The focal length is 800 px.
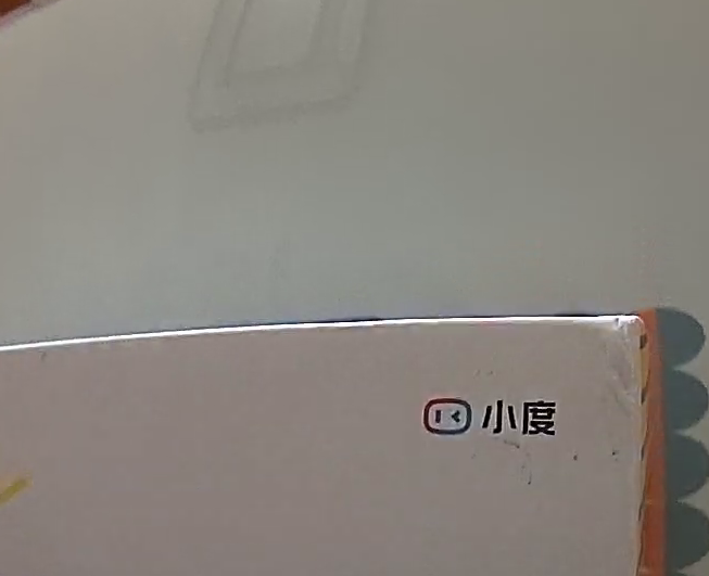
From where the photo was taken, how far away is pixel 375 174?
11.46 inches

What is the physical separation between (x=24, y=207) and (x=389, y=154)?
17.6 cm

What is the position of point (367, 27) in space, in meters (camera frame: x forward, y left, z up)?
(0.329, -0.006, 0.110)

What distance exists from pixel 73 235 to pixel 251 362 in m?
0.234

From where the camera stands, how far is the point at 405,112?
0.300 meters

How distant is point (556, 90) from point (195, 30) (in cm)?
17.6

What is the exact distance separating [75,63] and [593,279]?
0.942 ft

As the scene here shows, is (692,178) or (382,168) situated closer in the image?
(692,178)

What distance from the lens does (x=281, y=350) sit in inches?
5.00

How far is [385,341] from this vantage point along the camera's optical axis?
0.121 metres

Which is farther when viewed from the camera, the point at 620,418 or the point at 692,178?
the point at 692,178

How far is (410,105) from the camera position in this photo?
0.985ft

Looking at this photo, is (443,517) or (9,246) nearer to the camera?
(443,517)

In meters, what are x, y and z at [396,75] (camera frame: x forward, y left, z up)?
(0.310, -0.016, 0.084)

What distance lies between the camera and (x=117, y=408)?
135 mm

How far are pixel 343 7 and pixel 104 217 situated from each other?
0.135 meters

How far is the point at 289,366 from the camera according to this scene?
126 mm

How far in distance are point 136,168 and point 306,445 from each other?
24.6cm

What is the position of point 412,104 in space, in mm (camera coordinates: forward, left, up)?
(301, -21, 70)

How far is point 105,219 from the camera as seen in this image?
33.2cm

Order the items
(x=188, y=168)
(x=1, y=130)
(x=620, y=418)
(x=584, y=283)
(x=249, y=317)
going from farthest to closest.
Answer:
(x=1, y=130) → (x=188, y=168) → (x=249, y=317) → (x=584, y=283) → (x=620, y=418)

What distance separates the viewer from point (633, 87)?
27.2cm

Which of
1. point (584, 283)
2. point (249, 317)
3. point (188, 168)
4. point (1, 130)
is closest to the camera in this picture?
point (584, 283)
